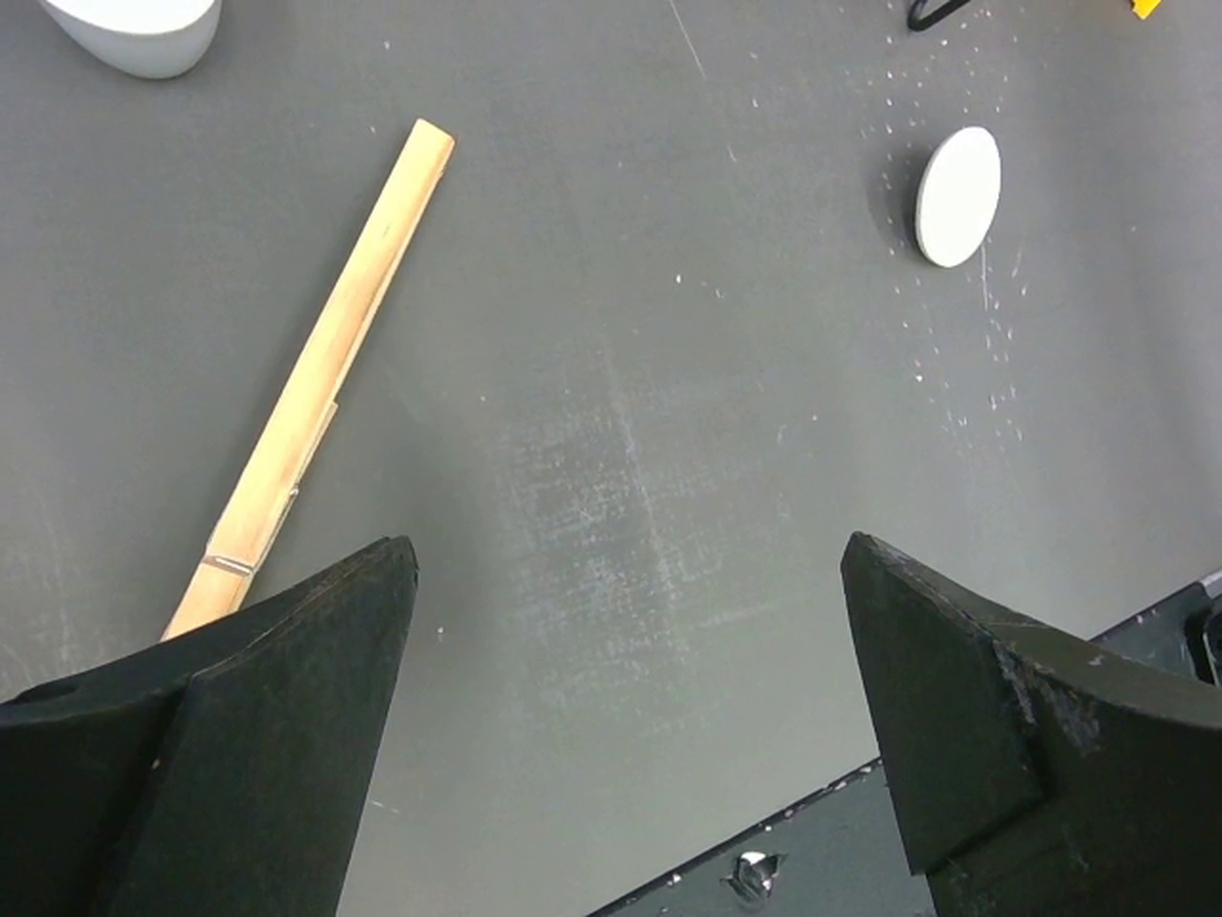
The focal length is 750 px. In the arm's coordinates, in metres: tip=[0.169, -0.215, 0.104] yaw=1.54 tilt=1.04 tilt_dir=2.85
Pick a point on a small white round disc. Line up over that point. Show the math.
Small white round disc: at (961, 186)
Going straight down, the gripper lands at: (509, 551)
Offset right in the image ≈ 0.174 m
Offset up in the image ≈ 0.143 m
Image right, in the arm's axes = (cos(yaw), sin(yaw)) = (cos(1.54), sin(1.54)) = (0.031, 1.000)
Image up, in the arm's axes = (-sin(yaw), cos(yaw)) = (-1.000, 0.031)
Move = offset right × image right + offset up × image up = 0.174 × (0.031, 1.000) + 0.143 × (-1.000, 0.031) = (-0.138, 0.178) m
Goal = tip + move = (0.169, -0.215) + (-0.138, 0.178) = (0.031, -0.037) m
Distance to move = √((-0.138)² + 0.178²) = 0.225 m
Lined up to begin with (within 0.02 m)? 0.225 ≥ 0.02, so no
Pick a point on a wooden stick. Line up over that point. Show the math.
Wooden stick: at (264, 491)
Going straight down, the gripper lands at: (509, 551)
Offset right in the image ≈ -0.070 m
Offset up in the image ≈ 0.016 m
Image right, in the arm's axes = (cos(yaw), sin(yaw)) = (cos(1.54), sin(1.54)) = (0.031, 1.000)
Image up, in the arm's axes = (-sin(yaw), cos(yaw)) = (-1.000, 0.031)
Move = offset right × image right + offset up × image up = -0.070 × (0.031, 1.000) + 0.016 × (-1.000, 0.031) = (-0.018, -0.070) m
Goal = tip + move = (0.169, -0.215) + (-0.018, -0.070) = (0.151, -0.285) m
Distance to move = √((-0.018)² + (-0.070)²) = 0.072 m
Lined up to begin with (within 0.02 m)? 0.072 ≥ 0.02, so no
